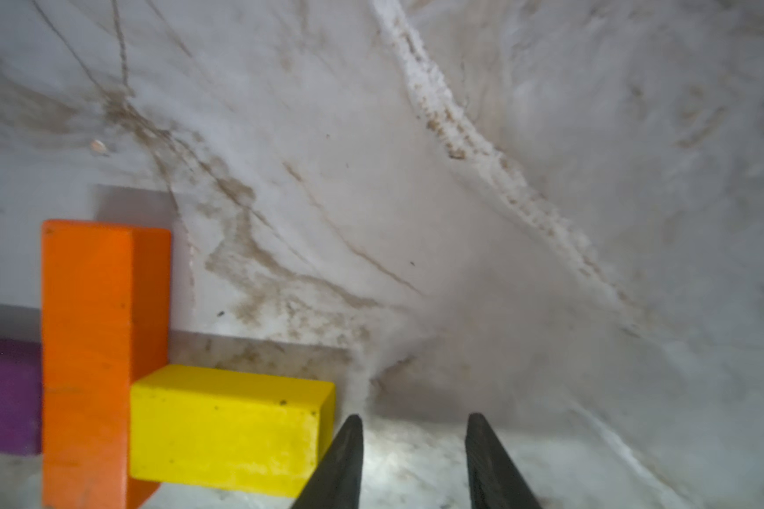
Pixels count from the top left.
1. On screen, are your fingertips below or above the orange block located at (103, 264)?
Below
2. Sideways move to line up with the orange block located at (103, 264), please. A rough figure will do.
Left by 0.09 m
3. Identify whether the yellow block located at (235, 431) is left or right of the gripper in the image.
Left
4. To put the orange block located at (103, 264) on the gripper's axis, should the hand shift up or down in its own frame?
Up
